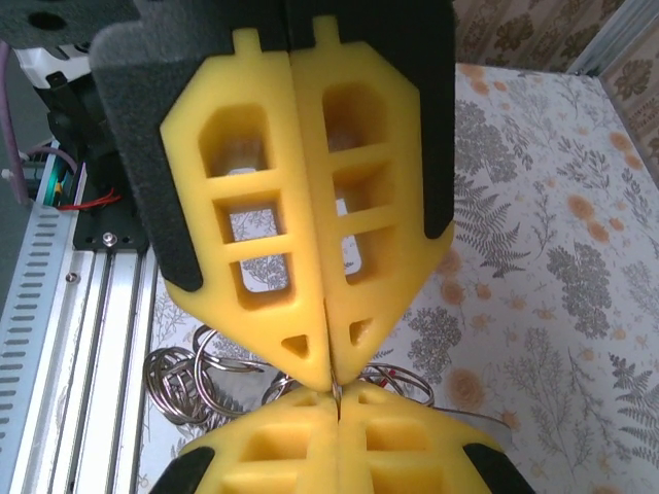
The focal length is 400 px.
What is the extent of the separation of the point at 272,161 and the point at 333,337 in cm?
3.4

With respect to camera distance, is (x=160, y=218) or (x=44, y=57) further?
(x=44, y=57)

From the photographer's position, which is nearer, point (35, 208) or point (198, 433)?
point (198, 433)

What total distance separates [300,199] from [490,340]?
0.434m

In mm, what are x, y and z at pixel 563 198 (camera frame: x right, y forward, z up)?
(326, 562, 69)

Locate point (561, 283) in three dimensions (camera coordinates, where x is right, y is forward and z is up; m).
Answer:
(0.285, 0.496, -0.046)

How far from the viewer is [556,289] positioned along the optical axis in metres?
0.489

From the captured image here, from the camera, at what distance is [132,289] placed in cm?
39.9

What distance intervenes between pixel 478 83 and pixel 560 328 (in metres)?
0.401

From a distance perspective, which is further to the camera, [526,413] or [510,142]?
[510,142]

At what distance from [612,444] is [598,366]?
80 mm

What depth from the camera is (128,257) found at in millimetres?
412

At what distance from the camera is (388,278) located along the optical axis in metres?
0.074

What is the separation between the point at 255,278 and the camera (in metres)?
0.426

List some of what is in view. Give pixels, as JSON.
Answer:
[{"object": "keyring", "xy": [411, 383]}]

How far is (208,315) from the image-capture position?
68mm

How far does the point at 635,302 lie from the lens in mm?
503

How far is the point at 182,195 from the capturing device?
6.0 centimetres
